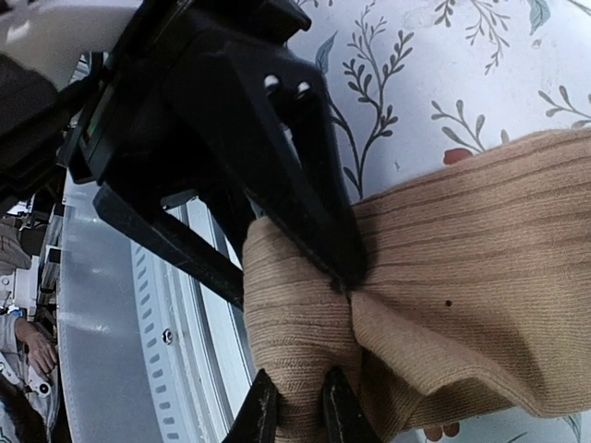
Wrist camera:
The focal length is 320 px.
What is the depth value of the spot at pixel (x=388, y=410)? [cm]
8.6 centimetres or so.

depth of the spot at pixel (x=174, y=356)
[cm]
It's roughly 17.3 centimetres from the lens.

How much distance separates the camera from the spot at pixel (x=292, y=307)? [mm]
It's 89 millimetres away.

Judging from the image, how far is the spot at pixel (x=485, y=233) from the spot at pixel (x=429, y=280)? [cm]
About 2.3 centimetres apart.

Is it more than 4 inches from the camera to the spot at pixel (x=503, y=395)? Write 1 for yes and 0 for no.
0

